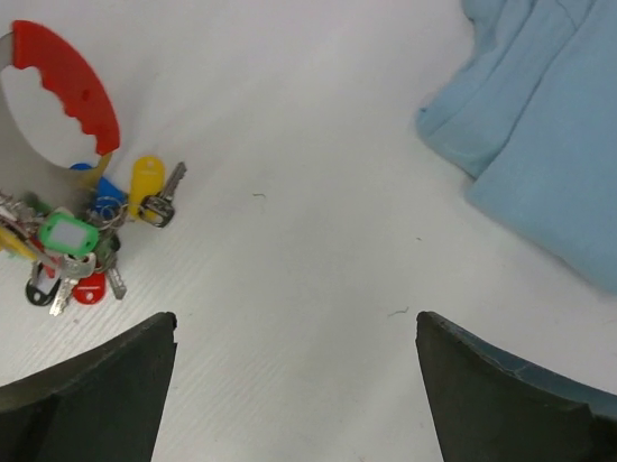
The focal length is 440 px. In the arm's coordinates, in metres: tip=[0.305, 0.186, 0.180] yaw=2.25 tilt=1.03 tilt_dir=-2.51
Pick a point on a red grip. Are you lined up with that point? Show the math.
Red grip: at (68, 75)
Where the gripper would land, going straight down: (278, 326)
Offset right in the picture: about -0.111 m
Offset up in the picture: about 0.124 m
Picture right, in the arm's axes = (cos(yaw), sin(yaw)) = (cos(2.25), sin(2.25)) = (-0.628, 0.778)
Picture up, in the arm's axes = (-sin(yaw), cos(yaw)) = (-0.778, -0.628)
Move = offset right * picture right + offset up * picture up = -0.111 * (-0.628, 0.778) + 0.124 * (-0.778, -0.628) = (-0.027, -0.164) m
Goal = tip + move = (0.305, 0.186) + (-0.027, -0.164) = (0.278, 0.022) m
Distance to move = sqrt((-0.027)^2 + (-0.164)^2) = 0.166 m
Lined up (within 0.02 m)? 0.166 >= 0.02, so no
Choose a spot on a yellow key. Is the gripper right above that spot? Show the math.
Yellow key: at (148, 168)
Where the gripper would land, going straight down: (278, 326)
Offset right in the picture: about -0.095 m
Offset up in the picture: about 0.113 m
Picture right, in the arm's axes = (cos(yaw), sin(yaw)) = (cos(2.25), sin(2.25)) = (-0.628, 0.778)
Picture up, in the arm's axes = (-sin(yaw), cos(yaw)) = (-0.778, -0.628)
Move = offset right * picture right + offset up * picture up = -0.095 * (-0.628, 0.778) + 0.113 * (-0.778, -0.628) = (-0.028, -0.145) m
Goal = tip + move = (0.305, 0.186) + (-0.028, -0.145) = (0.277, 0.041) m
Distance to move = sqrt((-0.028)^2 + (-0.145)^2) = 0.148 m
Lined up (within 0.02 m)? 0.148 >= 0.02, so no
